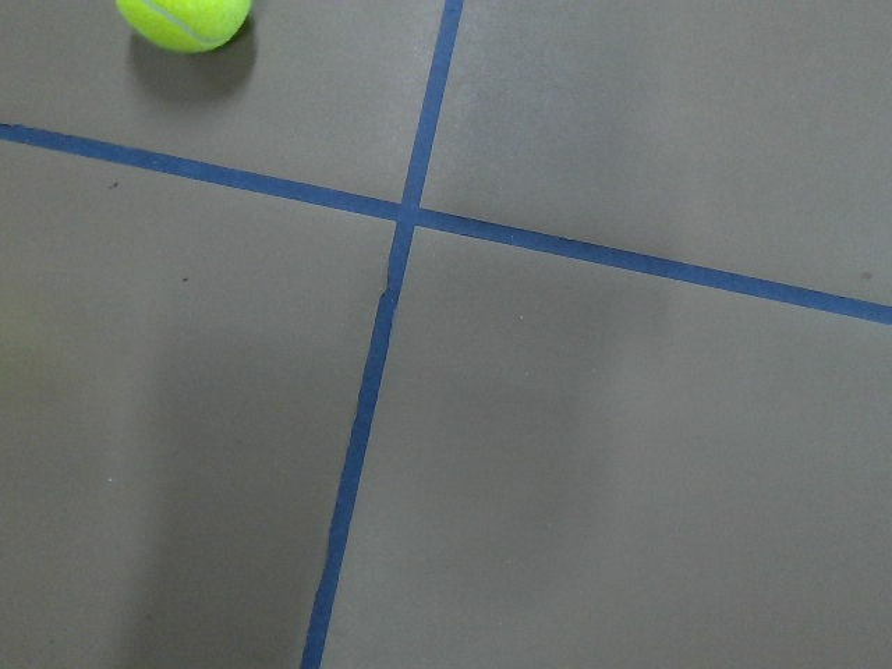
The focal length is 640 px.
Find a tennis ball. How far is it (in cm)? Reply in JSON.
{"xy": [187, 27], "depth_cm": 31.5}
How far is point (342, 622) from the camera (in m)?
0.338
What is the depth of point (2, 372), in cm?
34.1
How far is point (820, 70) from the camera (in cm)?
36.9
